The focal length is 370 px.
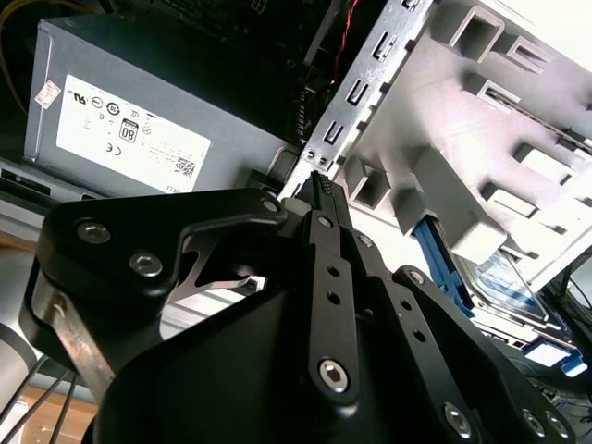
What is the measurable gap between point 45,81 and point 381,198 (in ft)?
0.859

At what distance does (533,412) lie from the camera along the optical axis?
0.252 ft

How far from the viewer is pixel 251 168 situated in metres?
0.204

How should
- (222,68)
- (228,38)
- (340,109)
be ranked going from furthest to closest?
(228,38), (222,68), (340,109)

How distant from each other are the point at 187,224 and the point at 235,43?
0.256 meters

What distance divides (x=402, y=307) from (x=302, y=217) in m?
0.046

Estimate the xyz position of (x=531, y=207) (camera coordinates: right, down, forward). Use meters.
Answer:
(0.240, -0.012, 0.369)

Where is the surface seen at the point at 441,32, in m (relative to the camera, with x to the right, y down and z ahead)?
(0.116, -0.147, 0.286)

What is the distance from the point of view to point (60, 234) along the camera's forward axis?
7.1 centimetres

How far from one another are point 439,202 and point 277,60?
0.580 feet

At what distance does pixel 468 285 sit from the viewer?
0.897 ft

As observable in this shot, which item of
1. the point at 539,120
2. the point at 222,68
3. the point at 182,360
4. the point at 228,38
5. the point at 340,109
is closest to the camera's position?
the point at 182,360

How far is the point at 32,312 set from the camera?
0.082 metres

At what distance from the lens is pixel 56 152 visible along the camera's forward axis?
0.666 feet

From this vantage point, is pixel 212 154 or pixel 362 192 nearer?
pixel 212 154

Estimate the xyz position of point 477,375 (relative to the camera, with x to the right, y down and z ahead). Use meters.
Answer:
(0.044, 0.038, 0.088)

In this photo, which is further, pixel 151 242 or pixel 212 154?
pixel 212 154

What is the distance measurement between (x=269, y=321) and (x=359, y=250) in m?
0.046

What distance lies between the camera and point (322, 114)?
177mm

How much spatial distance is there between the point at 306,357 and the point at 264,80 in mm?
249

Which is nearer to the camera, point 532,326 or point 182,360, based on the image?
point 182,360

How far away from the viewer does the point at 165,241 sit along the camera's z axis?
0.267 ft

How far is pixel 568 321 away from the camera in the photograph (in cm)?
110.5
